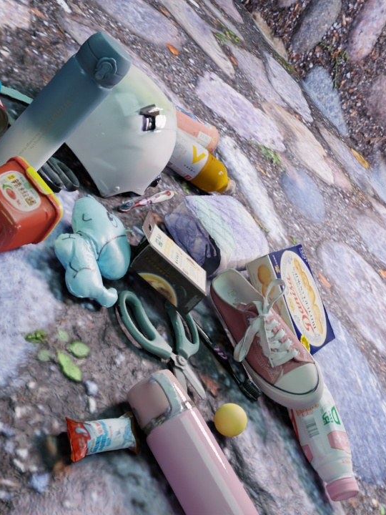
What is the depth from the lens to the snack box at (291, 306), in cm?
110.1
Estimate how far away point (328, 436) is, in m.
0.894
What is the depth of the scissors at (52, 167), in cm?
92.8
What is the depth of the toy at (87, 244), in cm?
83.8
